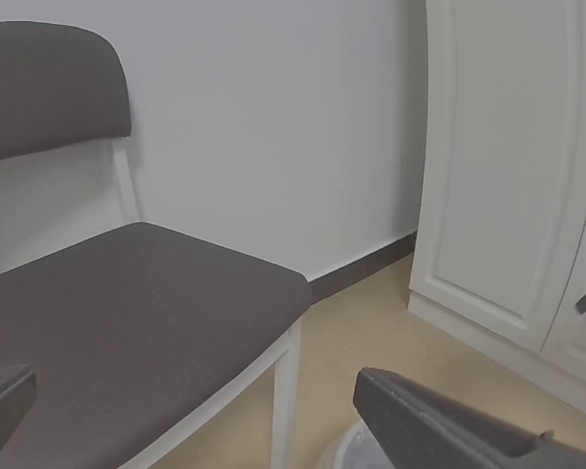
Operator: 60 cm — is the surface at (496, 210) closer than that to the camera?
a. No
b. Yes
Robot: a
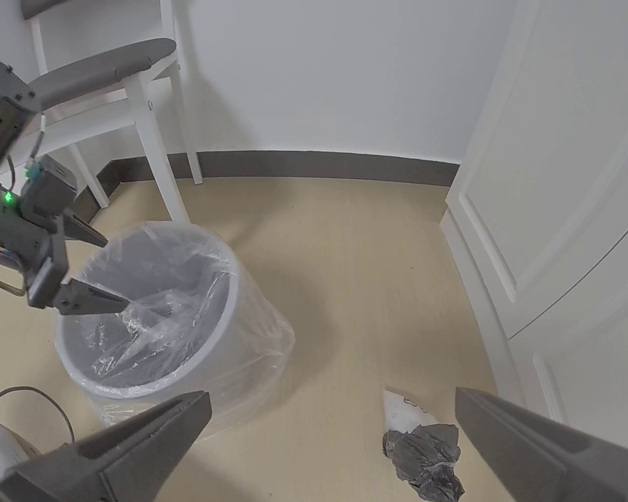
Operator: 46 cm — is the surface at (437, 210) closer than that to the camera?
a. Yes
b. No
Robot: b
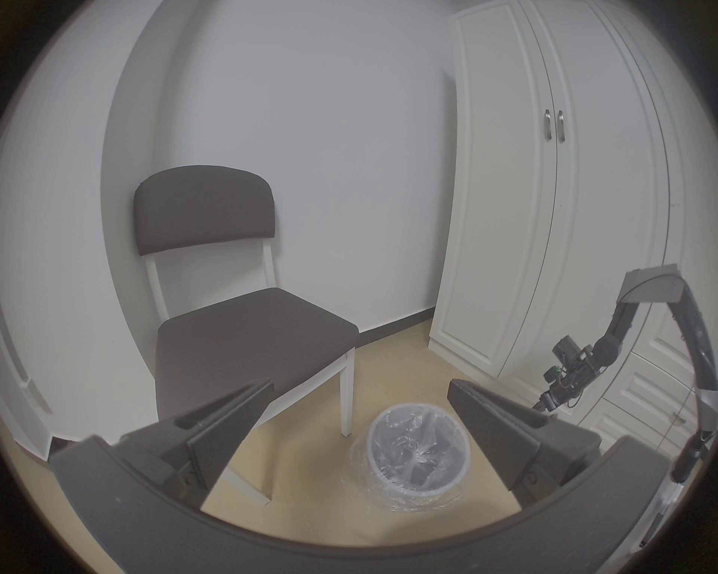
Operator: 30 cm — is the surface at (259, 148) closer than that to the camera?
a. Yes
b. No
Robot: b
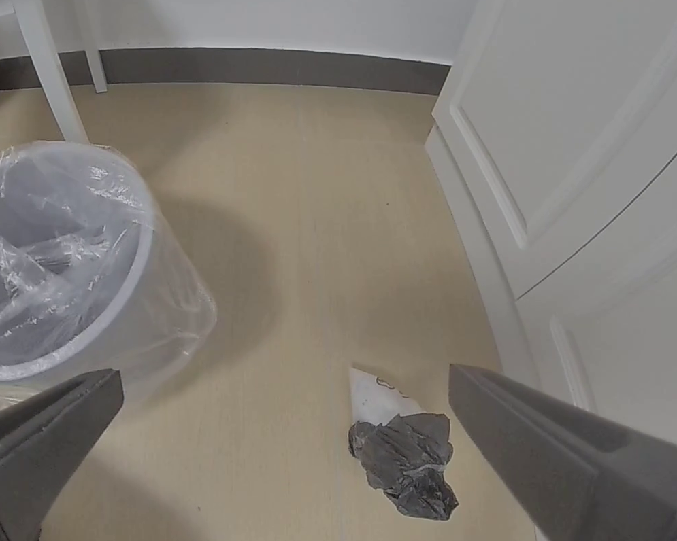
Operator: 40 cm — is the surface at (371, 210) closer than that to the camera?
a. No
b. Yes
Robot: a
